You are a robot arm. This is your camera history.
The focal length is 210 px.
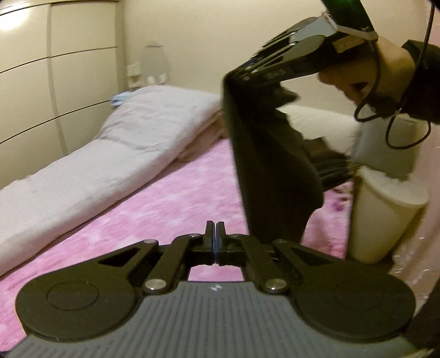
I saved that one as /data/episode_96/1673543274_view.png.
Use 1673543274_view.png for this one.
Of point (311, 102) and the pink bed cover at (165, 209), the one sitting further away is point (311, 102).
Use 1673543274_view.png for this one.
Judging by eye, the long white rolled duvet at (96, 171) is 0.813 m from the camera.
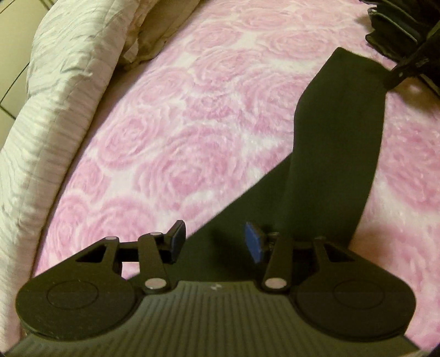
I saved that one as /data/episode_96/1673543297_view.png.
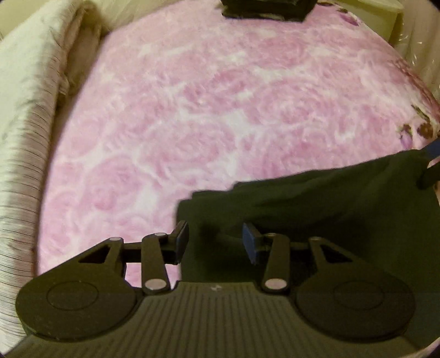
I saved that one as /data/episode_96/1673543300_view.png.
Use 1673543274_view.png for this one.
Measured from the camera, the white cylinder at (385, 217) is 0.760 m away.
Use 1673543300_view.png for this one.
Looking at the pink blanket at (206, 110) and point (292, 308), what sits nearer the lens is point (292, 308).
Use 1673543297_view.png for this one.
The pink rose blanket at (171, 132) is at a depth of 0.230 m.
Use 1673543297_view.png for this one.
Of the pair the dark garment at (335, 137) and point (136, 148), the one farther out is point (136, 148).
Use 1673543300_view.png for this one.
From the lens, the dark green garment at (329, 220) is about 0.144 m away.
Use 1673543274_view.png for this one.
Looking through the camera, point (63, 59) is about 1.157 m away.
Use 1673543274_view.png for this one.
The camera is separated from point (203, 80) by 1.421 m.
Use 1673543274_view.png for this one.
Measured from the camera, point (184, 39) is 1.306 m away.
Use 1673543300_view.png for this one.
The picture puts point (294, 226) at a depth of 0.154 m.
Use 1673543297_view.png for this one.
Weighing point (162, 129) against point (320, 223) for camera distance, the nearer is point (320, 223).
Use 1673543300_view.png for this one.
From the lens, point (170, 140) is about 0.251 m away.
